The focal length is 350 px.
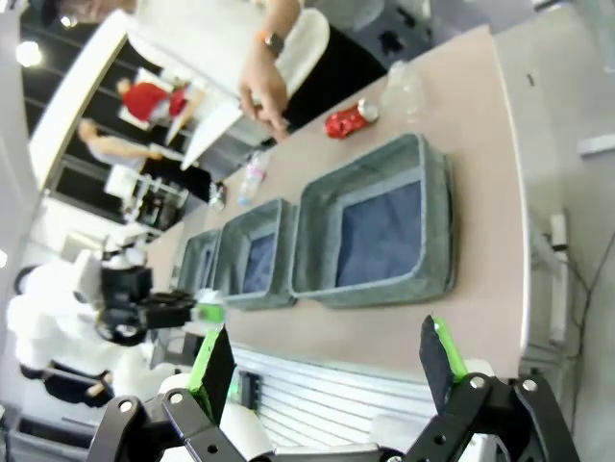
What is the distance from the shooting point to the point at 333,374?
29.93 inches

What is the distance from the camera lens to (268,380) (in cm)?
95.5

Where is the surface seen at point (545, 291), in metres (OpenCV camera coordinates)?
(0.886, 0.191, 1.071)

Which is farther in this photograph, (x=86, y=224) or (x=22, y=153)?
(x=86, y=224)

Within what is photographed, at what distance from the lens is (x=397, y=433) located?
0.570 meters

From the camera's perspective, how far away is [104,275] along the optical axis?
0.440 meters

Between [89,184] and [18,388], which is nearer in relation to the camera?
[18,388]

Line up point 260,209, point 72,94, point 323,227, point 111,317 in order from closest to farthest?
1. point 111,317
2. point 323,227
3. point 260,209
4. point 72,94

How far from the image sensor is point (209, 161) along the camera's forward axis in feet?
15.088

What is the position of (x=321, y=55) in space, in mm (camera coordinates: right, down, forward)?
(47, -516, 894)

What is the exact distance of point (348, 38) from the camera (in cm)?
94.4

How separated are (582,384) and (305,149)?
3.924 feet

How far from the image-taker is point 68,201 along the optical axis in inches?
225.72

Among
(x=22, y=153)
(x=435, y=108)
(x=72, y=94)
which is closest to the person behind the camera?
(x=435, y=108)

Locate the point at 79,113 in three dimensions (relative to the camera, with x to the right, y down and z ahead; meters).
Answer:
(-4.391, -2.455, 5.535)

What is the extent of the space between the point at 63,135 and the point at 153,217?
2.605m

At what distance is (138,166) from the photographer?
11.369 feet

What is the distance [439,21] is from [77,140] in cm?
695.6

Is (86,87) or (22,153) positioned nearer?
(22,153)

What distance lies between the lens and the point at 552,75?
122.5cm

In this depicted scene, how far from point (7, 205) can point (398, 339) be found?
507.2 cm

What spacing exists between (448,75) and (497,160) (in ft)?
0.737

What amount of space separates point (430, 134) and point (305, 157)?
393 millimetres
